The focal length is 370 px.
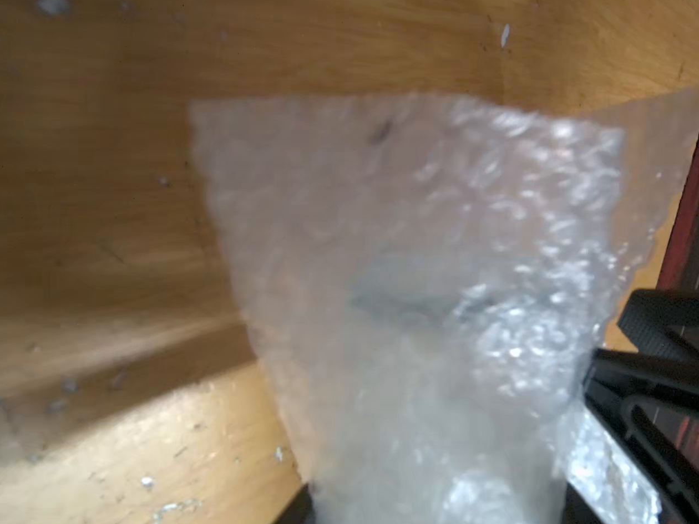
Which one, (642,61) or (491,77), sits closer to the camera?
(491,77)

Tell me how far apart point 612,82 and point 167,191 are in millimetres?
263

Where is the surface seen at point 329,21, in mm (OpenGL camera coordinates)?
(-4, 62, -111)

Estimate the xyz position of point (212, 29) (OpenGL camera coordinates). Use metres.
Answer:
(-0.030, 0.050, -0.097)

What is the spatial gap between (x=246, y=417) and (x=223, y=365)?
21 mm

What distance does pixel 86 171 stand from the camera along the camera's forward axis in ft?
0.299

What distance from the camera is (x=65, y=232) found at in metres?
0.092

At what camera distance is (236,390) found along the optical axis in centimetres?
12.3

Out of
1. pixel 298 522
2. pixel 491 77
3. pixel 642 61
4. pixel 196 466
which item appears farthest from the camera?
pixel 642 61

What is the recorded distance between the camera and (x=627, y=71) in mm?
231

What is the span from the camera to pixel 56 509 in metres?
0.104

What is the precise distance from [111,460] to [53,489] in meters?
0.011

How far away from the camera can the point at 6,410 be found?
94 millimetres

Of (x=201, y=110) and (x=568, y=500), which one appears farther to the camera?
(x=201, y=110)

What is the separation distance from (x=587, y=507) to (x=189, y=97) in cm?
12.8

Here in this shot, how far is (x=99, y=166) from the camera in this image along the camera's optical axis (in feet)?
0.302

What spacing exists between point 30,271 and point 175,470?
6.4 cm

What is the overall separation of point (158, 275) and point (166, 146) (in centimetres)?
2.9

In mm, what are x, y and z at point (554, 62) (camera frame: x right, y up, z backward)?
(104, 95, -178)

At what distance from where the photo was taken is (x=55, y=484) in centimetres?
10.3

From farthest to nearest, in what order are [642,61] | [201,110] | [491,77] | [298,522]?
[642,61]
[491,77]
[201,110]
[298,522]

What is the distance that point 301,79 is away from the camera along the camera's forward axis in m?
0.110

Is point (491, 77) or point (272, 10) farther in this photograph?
point (491, 77)
